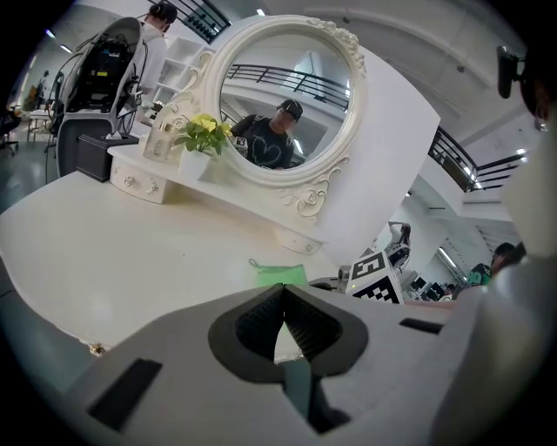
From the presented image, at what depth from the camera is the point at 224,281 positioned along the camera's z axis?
0.706 feet

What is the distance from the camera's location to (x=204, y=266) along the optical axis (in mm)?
215

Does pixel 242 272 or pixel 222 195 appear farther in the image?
pixel 222 195

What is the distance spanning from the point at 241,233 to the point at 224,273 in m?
0.17

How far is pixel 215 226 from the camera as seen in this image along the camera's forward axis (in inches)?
13.24

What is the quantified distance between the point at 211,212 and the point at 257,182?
0.18 meters

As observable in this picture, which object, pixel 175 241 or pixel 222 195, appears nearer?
pixel 175 241

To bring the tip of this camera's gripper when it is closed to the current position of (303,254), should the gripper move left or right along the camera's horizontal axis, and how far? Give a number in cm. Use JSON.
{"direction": "right", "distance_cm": 8.3}

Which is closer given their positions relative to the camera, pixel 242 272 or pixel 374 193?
pixel 242 272

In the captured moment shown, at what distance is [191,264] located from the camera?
0.20 metres

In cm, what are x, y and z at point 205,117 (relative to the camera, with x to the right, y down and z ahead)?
(-17.6, -24.5, 23.8)

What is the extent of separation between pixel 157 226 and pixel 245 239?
0.23 m

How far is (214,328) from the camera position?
0.152 ft

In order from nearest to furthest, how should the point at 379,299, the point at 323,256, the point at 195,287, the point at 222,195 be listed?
the point at 379,299 → the point at 195,287 → the point at 222,195 → the point at 323,256

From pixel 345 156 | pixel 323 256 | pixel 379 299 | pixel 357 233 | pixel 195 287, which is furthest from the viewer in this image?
pixel 357 233

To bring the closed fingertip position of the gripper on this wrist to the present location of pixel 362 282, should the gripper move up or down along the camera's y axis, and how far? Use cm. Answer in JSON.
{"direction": "down", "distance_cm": 2.5}

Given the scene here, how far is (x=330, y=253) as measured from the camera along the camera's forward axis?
72.5 cm

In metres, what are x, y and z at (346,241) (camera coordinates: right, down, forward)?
(0.389, 0.125, 0.709)

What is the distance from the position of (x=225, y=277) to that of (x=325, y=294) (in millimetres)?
202

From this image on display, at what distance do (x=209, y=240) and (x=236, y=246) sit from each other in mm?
69

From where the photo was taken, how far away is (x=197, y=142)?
0.23m

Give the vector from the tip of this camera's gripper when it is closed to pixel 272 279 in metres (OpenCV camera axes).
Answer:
(-0.022, 0.062, 0.132)

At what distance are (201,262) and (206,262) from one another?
1.0cm

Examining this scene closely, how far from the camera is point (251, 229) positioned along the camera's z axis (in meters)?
0.44

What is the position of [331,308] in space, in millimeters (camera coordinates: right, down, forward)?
(30, 51, 65)

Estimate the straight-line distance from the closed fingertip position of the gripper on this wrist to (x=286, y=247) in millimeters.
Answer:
356

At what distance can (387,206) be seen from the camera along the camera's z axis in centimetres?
65.5
